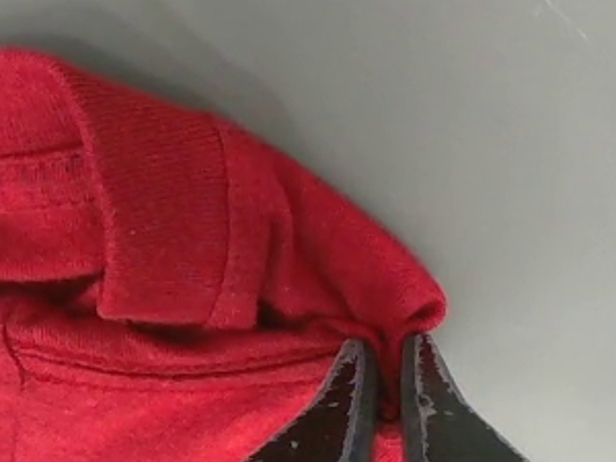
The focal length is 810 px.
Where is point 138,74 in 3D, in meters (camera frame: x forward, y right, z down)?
(0.131, -0.026, -0.024)

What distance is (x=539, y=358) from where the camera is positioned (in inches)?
5.86

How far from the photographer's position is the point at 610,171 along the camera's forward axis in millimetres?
129

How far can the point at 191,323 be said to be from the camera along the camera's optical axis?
0.143m

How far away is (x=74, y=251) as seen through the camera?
140 mm

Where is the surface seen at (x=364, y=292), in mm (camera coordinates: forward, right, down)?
(141, 10, 11)

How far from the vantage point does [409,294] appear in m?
0.139

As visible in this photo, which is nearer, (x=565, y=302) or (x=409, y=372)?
(x=409, y=372)

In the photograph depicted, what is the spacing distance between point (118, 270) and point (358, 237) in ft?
0.129

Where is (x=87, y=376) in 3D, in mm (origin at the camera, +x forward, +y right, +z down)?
(148, -39, 26)

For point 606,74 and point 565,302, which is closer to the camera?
point 606,74

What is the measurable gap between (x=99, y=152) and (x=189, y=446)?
2.35 inches

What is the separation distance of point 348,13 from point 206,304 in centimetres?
5.4

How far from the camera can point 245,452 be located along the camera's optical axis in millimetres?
153

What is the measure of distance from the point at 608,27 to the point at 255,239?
66 mm

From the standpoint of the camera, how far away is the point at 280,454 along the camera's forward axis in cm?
9.1

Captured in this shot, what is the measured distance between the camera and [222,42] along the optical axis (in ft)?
0.416

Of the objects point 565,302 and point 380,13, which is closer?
point 380,13

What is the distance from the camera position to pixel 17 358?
0.148 m

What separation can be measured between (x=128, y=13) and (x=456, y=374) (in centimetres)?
8.6
